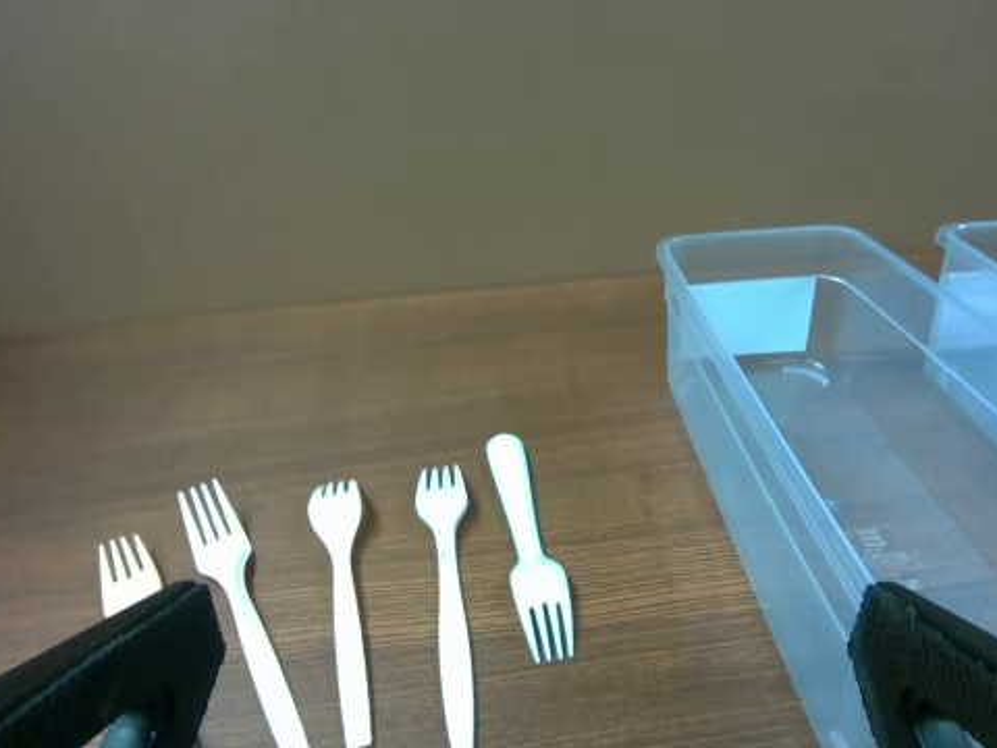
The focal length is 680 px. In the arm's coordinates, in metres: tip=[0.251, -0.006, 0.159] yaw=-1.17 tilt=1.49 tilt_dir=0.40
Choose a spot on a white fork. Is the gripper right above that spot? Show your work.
White fork: pixel (219, 541)
Spot straight below the gripper: below the image
Gap right in the image ~ -0.180 m
Gap up in the image ~ 0.197 m
Image right, in the arm's axes = (cos(yaw), sin(yaw)) = (cos(-1.17), sin(-1.17)) = (0.390, -0.921)
Image up, in the arm's axes = (-sin(yaw), cos(yaw)) = (0.921, 0.390)
Move = gap right * image right + gap up * image up = -0.180 * (0.390, -0.921) + 0.197 * (0.921, 0.390) = (0.111, 0.243) m
Target = tip + move = (0.251, -0.006) + (0.111, 0.243) = (0.362, 0.237) m
Length of the move = sqrt(0.111**2 + 0.243**2) = 0.267 m
Lined up (within 0.02 m)? 0.267 >= 0.02, so no
